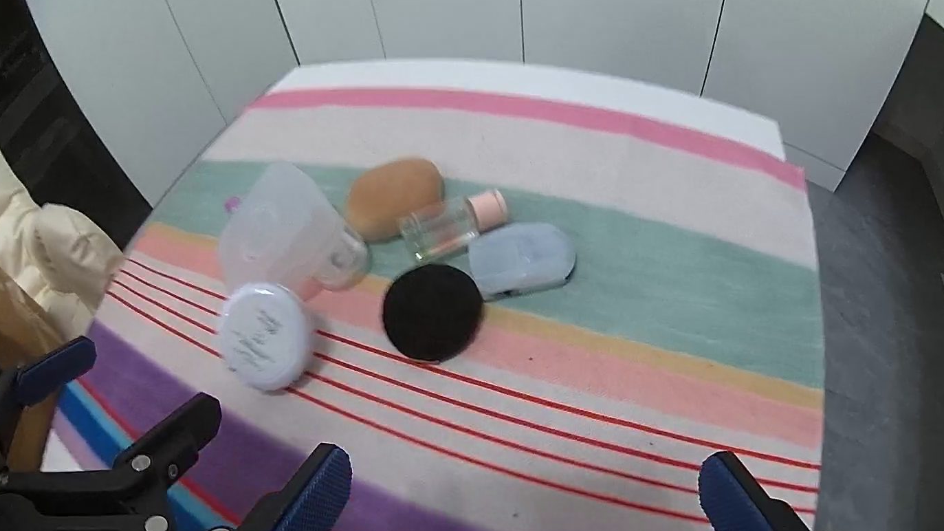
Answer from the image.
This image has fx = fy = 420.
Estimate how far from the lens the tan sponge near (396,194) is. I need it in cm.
24.3 centimetres.
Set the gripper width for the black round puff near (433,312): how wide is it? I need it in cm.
5.3 centimetres.
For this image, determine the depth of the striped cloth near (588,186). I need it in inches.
10.3 inches.
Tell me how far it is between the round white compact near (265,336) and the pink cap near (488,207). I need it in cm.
13.9 centimetres.
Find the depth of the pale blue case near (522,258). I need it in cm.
22.2 centimetres.
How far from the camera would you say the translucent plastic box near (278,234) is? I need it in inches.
8.0 inches.
